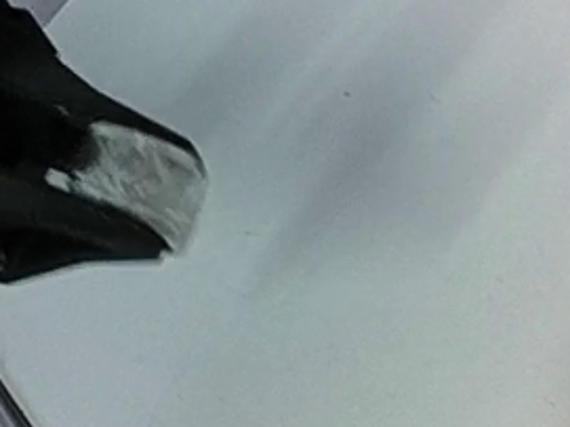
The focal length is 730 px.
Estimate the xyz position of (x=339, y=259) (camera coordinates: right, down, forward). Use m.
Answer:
(0.034, 0.029, 0.450)

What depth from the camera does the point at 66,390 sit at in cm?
49.4

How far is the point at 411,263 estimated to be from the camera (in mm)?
430

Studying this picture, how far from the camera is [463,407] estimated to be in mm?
383

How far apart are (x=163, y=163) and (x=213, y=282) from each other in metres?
0.297

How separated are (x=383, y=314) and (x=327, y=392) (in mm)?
57

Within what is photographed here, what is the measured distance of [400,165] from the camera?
460 mm

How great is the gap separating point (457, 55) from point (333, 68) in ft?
0.298

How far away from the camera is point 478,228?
42.2 centimetres

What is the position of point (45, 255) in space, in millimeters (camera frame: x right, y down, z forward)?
(-72, 13, 210)

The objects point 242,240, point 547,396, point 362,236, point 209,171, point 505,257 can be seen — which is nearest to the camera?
point 547,396

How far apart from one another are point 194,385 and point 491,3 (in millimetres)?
329

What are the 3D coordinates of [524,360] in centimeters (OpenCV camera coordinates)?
(13.2, 8.2, 38.0)

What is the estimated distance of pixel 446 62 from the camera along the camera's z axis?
0.476 meters

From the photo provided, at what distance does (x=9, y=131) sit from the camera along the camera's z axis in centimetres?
19.9

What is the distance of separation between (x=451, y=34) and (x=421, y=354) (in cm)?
22.2

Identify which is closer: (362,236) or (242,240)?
(362,236)

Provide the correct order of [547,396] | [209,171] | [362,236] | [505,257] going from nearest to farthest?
[547,396] → [505,257] → [362,236] → [209,171]

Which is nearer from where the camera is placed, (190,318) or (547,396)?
(547,396)

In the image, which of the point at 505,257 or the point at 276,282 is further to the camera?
the point at 276,282

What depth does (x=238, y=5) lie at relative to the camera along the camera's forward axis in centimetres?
57.9

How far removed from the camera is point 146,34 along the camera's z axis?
0.610 metres

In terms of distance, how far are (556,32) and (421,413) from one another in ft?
0.856
